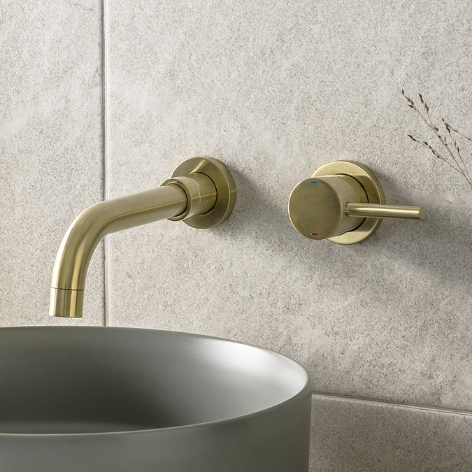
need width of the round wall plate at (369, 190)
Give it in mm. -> 58 millimetres
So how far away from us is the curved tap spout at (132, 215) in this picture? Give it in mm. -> 667 millimetres
